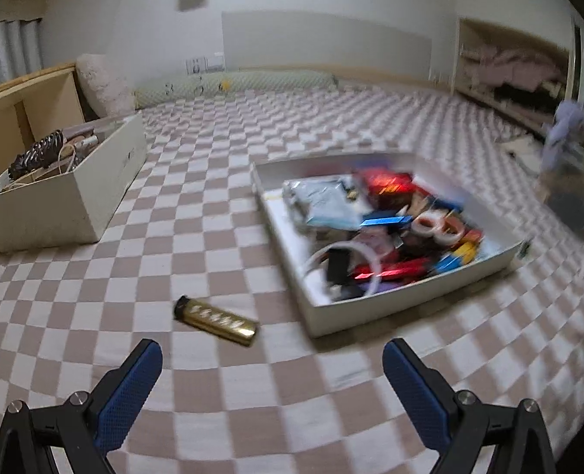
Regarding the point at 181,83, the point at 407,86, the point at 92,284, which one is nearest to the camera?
the point at 92,284

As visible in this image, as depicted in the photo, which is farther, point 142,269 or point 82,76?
point 82,76

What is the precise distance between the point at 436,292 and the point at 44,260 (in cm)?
50.0

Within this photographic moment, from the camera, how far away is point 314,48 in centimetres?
105.1

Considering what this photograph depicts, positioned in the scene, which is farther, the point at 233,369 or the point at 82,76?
the point at 82,76

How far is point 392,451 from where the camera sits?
13.3cm

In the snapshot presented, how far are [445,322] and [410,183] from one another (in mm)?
227

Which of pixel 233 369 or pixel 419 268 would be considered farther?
pixel 419 268

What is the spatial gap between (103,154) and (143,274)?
20.6 centimetres

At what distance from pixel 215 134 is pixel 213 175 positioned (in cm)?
22.8

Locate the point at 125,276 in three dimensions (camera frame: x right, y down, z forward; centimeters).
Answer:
(-18.6, 4.1, 25.4)

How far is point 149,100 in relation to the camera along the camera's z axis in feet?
2.90

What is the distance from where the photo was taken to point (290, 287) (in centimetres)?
26.0

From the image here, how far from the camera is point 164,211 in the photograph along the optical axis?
0.36 metres

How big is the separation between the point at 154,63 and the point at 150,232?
41.62 inches

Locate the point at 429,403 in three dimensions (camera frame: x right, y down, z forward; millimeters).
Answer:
(45, 51, 64)

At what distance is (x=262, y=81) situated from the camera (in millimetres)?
1001

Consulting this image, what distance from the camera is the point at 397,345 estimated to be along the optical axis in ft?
0.32

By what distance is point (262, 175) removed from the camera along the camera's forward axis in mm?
392

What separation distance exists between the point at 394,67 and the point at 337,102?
691 mm

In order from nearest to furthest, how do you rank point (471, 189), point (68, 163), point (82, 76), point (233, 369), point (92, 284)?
point (233, 369)
point (92, 284)
point (68, 163)
point (471, 189)
point (82, 76)

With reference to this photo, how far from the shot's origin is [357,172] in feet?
1.18

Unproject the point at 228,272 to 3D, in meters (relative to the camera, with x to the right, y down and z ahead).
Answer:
(-0.066, 0.037, 0.272)
